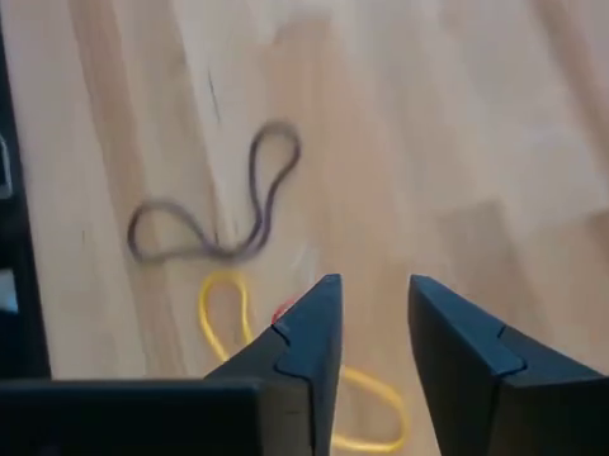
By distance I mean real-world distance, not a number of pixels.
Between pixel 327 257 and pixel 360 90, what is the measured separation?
3.35 inches

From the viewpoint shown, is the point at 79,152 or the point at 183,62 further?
the point at 79,152

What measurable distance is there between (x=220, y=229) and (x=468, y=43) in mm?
156

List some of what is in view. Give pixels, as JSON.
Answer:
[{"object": "rubber bands", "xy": [226, 252]}]

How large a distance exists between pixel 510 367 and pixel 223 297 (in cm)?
18.0

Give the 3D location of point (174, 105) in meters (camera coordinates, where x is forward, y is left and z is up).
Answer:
(0.250, 0.076, 0.072)

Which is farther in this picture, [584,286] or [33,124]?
[33,124]

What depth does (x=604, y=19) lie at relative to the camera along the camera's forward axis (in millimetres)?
165

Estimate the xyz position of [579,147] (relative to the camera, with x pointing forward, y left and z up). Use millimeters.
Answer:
(164, -116, 34)

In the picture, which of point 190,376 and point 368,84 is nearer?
point 368,84

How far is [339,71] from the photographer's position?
0.21m

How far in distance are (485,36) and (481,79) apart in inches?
0.83

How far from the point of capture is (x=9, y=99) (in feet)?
1.01

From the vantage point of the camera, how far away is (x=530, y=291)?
0.543 ft

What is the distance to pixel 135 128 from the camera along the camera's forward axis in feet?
0.85

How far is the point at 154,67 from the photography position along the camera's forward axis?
0.26 meters

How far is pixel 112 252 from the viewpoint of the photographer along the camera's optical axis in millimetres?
256

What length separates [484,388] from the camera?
6.3 cm
